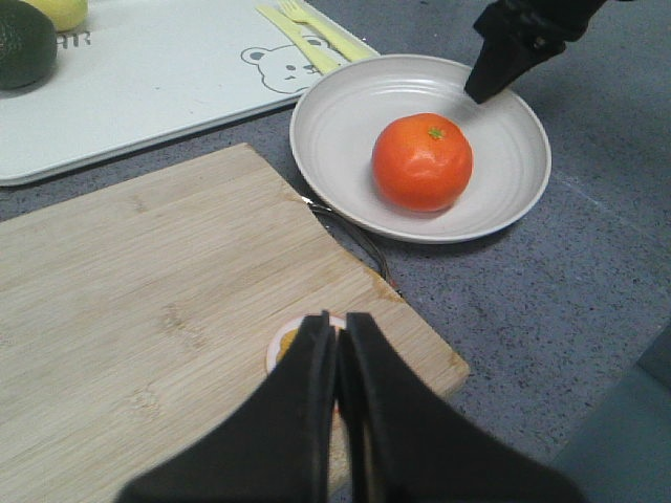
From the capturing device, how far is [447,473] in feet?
0.204

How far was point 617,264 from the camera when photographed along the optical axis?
372mm

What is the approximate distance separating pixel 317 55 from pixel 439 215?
24.1 centimetres

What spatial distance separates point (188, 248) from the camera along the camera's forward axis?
0.318 m

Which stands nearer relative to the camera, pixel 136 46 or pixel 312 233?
pixel 312 233

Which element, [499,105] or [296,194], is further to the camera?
[499,105]

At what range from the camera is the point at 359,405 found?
0.303 ft

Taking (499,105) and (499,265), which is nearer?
(499,265)

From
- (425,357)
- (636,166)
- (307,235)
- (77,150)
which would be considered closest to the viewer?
(425,357)

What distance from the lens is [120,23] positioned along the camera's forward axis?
0.534 m

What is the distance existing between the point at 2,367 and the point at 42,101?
0.847ft

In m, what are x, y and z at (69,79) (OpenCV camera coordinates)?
(-0.233, -0.131, 0.454)

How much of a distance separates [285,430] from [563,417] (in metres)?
0.261

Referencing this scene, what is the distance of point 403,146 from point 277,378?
11.39 inches

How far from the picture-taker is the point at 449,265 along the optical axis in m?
0.354

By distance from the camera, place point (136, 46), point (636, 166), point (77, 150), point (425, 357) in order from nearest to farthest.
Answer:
1. point (425, 357)
2. point (77, 150)
3. point (636, 166)
4. point (136, 46)

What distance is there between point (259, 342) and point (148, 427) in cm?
6.7

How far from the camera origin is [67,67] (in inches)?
18.31

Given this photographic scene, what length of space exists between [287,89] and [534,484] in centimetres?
46.1

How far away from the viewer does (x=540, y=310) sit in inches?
13.18

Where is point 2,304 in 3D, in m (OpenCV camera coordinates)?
(-0.178, 0.041, 0.277)

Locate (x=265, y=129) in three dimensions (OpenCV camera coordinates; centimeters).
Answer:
(-6.1, -8.5, 44.4)

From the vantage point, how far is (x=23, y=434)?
232 millimetres
